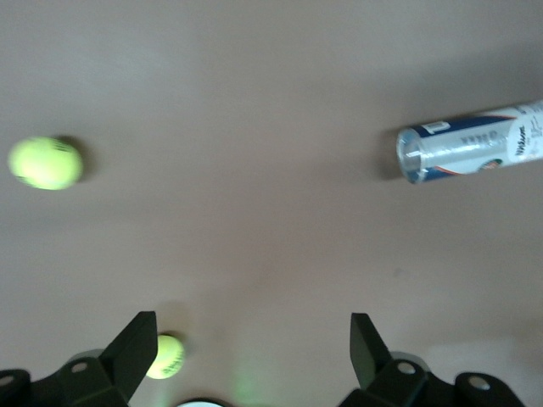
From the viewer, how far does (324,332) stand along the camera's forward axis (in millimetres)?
599

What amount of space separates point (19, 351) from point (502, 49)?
35.54 inches

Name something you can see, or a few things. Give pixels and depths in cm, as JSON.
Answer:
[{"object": "can", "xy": [474, 142], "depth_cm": 41.5}]

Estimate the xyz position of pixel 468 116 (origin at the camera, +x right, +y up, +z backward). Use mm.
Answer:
(277, 129, -465)

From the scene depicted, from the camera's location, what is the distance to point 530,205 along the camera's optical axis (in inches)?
20.51

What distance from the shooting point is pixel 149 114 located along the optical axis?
43.9 cm

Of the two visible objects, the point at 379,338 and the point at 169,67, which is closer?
the point at 379,338

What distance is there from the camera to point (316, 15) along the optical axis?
40.5 centimetres

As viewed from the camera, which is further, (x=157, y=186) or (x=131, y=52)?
(x=157, y=186)

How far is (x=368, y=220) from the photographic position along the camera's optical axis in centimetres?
51.6

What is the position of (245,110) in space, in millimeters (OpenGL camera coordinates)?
(-39, 130, -444)

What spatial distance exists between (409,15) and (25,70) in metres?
0.489

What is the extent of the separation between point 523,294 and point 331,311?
1.145 ft

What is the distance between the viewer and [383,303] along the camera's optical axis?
0.581m

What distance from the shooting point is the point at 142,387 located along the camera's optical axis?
63.3 centimetres

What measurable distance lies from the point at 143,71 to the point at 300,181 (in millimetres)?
256

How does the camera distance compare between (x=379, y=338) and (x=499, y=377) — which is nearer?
(x=379, y=338)

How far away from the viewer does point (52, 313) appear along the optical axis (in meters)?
0.555
